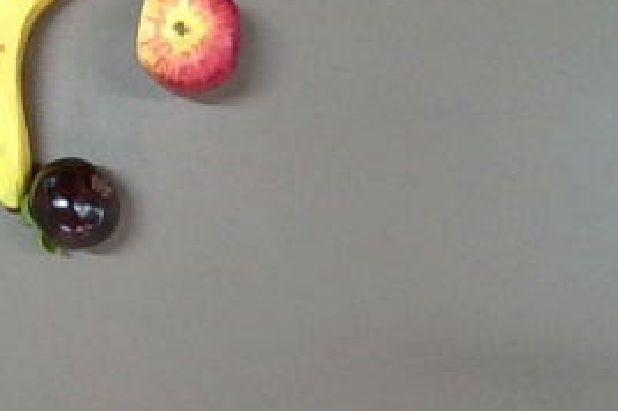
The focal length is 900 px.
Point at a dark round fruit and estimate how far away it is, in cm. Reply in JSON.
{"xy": [72, 195], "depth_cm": 57.8}
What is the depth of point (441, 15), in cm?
60.5
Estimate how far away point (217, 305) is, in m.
0.633
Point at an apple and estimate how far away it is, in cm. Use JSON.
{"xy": [190, 17], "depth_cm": 55.0}
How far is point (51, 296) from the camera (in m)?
0.637
